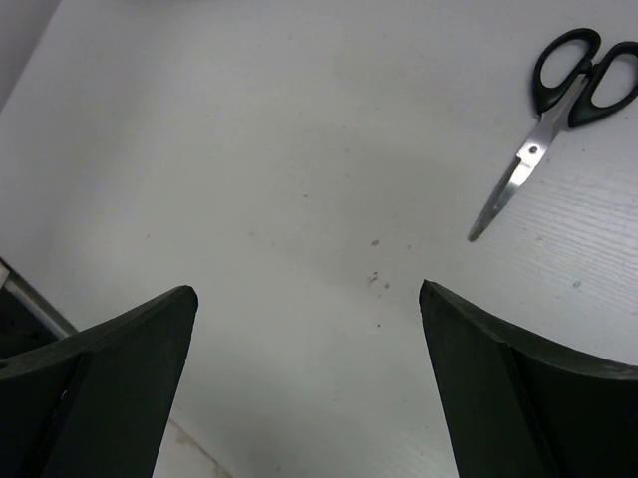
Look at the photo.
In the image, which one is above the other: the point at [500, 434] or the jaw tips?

In the image, the jaw tips are above the point at [500, 434].

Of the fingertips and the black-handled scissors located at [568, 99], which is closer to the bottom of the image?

The fingertips are closer to the bottom edge than the black-handled scissors located at [568, 99].

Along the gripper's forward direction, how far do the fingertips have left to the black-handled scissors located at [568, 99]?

Only counting the approach direction, the black-handled scissors located at [568, 99] is forward of the fingertip plane by 15.4 cm.

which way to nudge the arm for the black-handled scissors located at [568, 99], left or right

For alignment with the black-handled scissors located at [568, 99], the direction of travel is right.

